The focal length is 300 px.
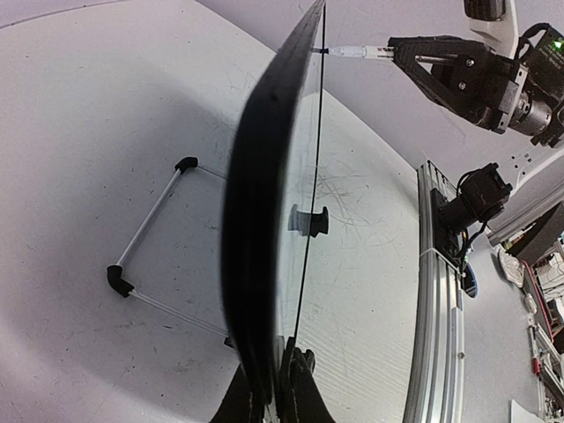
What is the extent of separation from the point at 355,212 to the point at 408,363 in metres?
0.22

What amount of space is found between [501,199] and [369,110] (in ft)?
1.16

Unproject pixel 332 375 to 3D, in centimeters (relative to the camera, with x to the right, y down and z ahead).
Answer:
(5.5, 15.9, 24.7)

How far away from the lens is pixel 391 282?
37.1 cm

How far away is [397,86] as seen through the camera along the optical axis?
59.2 centimetres

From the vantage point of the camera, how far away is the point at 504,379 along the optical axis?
0.39m

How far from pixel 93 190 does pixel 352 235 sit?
0.31 m

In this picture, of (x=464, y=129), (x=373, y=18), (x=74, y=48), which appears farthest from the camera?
(x=464, y=129)

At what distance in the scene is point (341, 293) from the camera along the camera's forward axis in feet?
1.03

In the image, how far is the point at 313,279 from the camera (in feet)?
1.00

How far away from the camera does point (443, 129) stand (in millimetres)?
608

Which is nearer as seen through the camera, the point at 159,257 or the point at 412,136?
the point at 159,257

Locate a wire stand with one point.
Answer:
(142, 227)

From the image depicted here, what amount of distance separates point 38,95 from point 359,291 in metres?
0.43

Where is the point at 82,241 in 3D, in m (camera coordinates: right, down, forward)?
(-0.149, 0.027, 0.200)

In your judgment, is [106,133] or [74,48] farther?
[74,48]

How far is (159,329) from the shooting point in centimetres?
19.7

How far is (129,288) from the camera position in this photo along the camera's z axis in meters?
0.20
